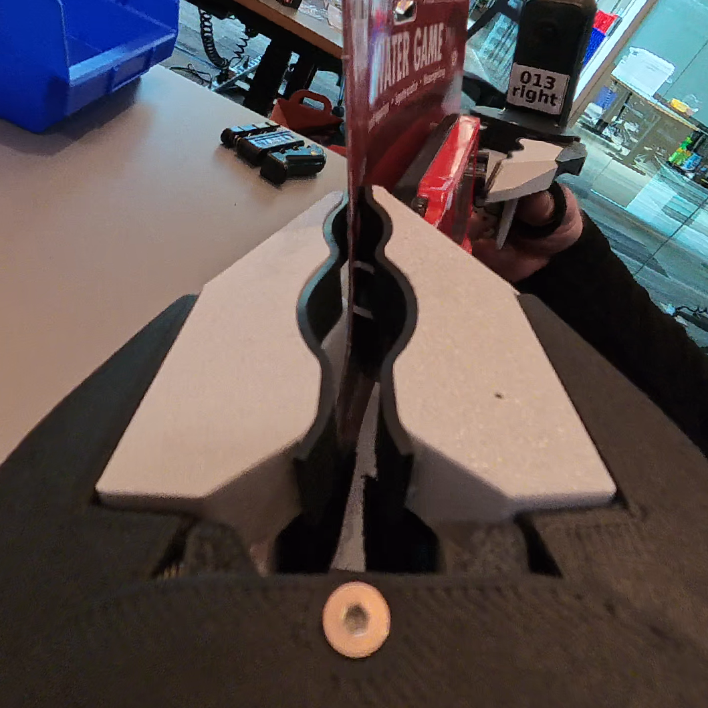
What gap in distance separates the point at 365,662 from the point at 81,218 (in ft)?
1.128

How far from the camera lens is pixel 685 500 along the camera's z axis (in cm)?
6.7

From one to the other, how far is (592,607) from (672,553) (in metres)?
0.014

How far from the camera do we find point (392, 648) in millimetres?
54

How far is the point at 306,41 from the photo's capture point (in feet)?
4.635

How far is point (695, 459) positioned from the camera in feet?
0.234

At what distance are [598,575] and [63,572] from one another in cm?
5.6

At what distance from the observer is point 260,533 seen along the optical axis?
7.7 cm

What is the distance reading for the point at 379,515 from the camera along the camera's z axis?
28.1 centimetres

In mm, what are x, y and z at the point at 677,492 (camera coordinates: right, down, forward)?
(38, 15, 68)

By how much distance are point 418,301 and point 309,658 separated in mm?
56

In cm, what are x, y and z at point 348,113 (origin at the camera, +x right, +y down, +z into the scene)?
(-0.1, -5.4, 11.2)

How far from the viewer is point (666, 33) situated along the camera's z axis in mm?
3066

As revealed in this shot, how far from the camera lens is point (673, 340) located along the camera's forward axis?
16.43 inches
